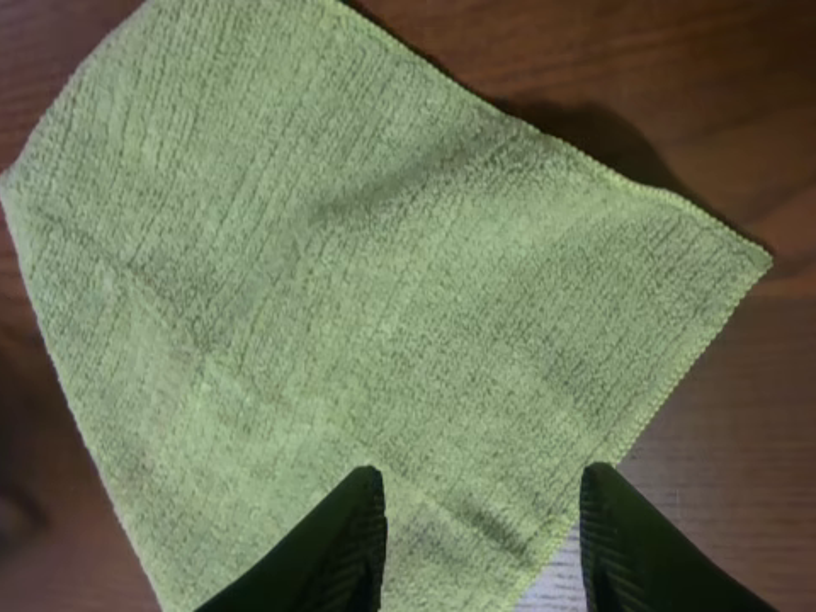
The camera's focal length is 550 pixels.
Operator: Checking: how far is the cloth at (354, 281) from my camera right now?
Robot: about 21.5 centimetres
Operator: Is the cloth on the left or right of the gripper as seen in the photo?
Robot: left
